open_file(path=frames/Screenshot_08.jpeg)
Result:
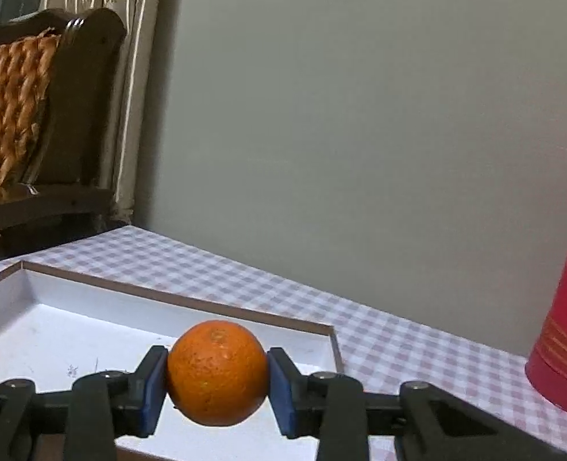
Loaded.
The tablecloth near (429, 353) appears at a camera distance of 479 mm.
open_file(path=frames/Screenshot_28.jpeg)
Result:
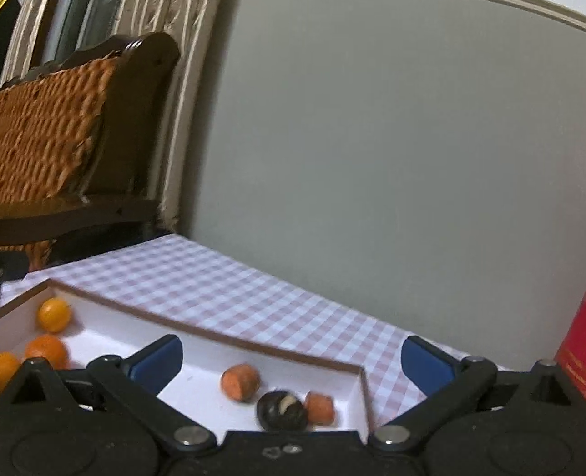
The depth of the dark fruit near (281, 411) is 232 mm.
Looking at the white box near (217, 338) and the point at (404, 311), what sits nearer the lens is the white box near (217, 338).
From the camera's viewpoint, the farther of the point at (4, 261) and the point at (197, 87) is the point at (197, 87).
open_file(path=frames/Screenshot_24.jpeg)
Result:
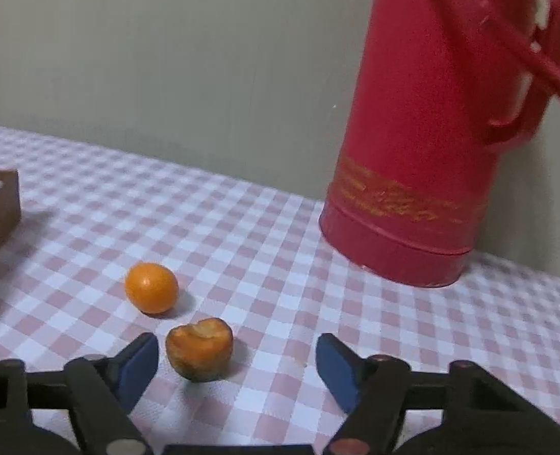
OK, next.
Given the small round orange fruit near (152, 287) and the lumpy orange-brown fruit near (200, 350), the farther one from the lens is the small round orange fruit.
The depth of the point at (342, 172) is 336 mm.
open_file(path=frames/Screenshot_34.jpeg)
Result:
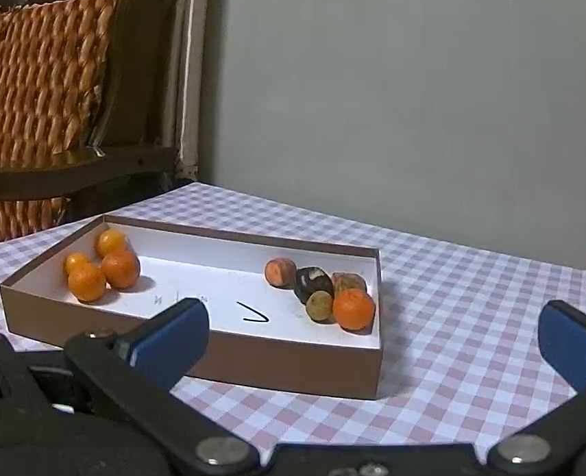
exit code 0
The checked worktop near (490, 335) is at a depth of 466 mm.
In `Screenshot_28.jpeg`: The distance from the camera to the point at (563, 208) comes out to 368 mm.
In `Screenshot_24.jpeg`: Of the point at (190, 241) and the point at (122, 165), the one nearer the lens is the point at (190, 241).
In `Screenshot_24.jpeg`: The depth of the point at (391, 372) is 89 mm.
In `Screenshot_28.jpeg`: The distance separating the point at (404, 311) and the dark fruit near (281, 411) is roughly 329 mm.
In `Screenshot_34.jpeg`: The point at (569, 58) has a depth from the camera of 592 mm.
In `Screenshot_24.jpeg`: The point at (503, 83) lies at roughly 231 mm from the camera.
